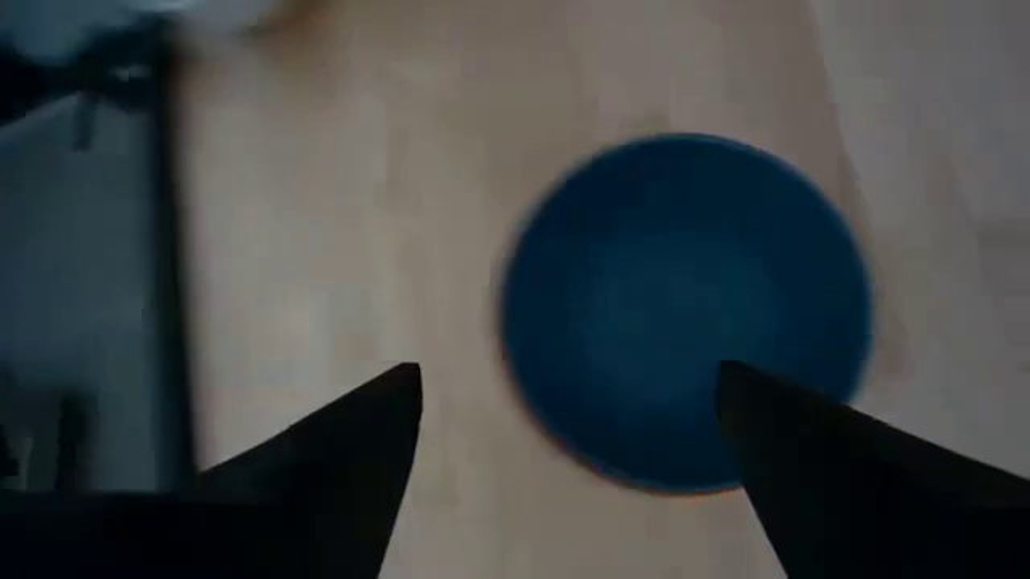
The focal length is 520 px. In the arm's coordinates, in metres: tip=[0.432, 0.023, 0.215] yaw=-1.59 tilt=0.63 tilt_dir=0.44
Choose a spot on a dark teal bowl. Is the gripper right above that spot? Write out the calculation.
Dark teal bowl: pixel (623, 316)
Going straight down, the gripper lands at: (649, 396)
Error right in the picture ≈ -0.008 m
Error up in the picture ≈ 0.040 m
Picture right, in the arm's axes = (cos(yaw), sin(yaw)) = (cos(-1.59), sin(-1.59)) = (-0.019, -1.000)
Picture up, in the arm's axes = (-sin(yaw), cos(yaw)) = (1.000, -0.019)
Move = error right × picture right + error up × picture up = -0.008 × (-0.019, -1.000) + 0.040 × (1.000, -0.019) = (0.040, 0.007) m
Goal = tip + move = (0.432, 0.023) + (0.040, 0.007) = (0.472, 0.030) m
Distance to move = √(0.040² + 0.007²) = 0.041 m
Lined up (within 0.02 m)? 0.041 ≥ 0.02, so no
